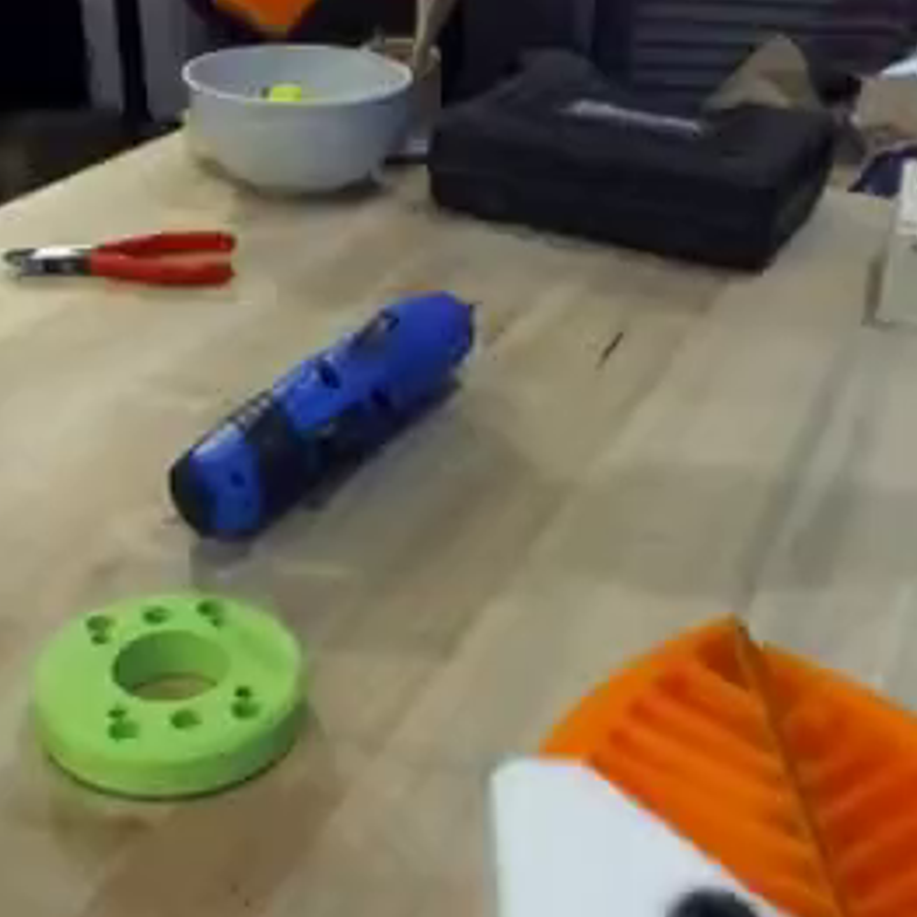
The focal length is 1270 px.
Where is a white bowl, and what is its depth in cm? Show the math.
Location: (295, 145)
Opposite edges: (190, 119), (407, 119)
Apparent span = 407 - 190 = 217 px
Physical span ~ 14.2 cm
Distance = focal length * physical span / apparent span = 1270 * 14.2 / 217 = 83.1 cm
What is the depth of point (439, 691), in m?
0.45
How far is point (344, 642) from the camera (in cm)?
47.0
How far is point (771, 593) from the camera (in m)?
0.51
